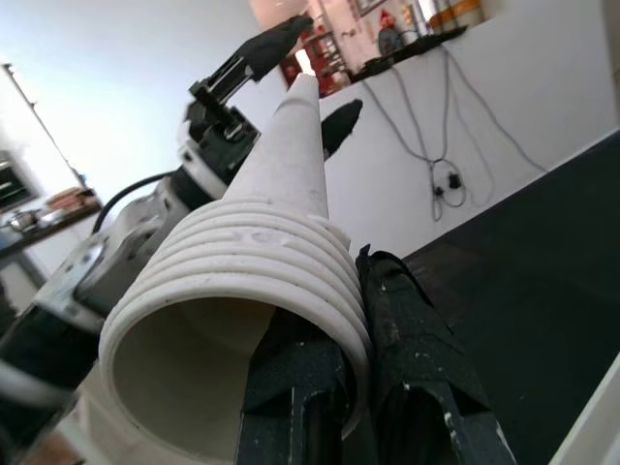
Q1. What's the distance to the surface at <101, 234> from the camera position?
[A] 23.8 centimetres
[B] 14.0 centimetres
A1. [A]

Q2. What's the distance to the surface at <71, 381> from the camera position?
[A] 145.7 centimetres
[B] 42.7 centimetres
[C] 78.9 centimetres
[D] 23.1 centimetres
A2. [D]

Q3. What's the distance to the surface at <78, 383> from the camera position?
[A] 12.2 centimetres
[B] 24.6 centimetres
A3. [B]

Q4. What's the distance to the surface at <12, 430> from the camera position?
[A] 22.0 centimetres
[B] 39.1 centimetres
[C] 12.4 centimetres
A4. [A]

